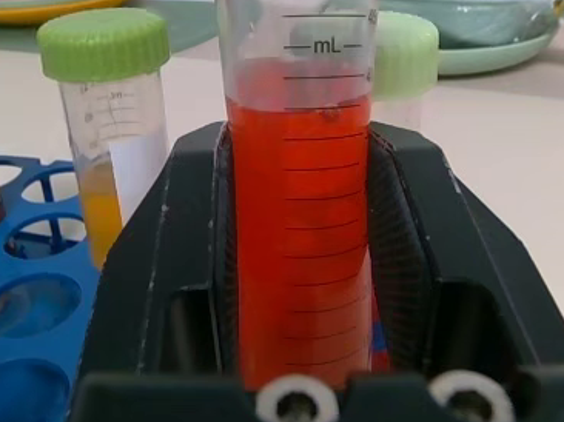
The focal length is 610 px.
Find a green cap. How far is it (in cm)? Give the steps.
Position in the image: (93, 43)
Opposite edges: (40, 53), (167, 37)
Size in pixels = √((167 − 40)² + (53 − 37)²) = 128 px
Real size ≈ 3.2 cm
Distance from the camera = focal length × real size ÷ size in pixels = 610 × 3.2 ÷ 128 = 15.2 cm
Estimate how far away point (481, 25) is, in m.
0.442
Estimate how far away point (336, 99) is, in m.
0.089
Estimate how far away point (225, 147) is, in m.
0.095
